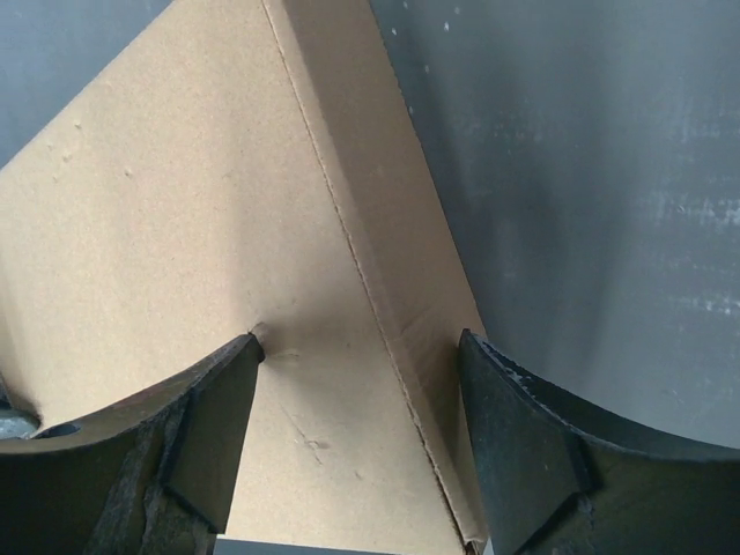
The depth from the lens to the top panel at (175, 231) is 16 centimeters.
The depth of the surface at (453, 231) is 17 centimeters.
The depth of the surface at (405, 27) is 16 centimeters.
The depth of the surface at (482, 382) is 12 centimeters.
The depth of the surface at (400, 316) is 13 centimeters.
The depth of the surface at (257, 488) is 17 centimeters.
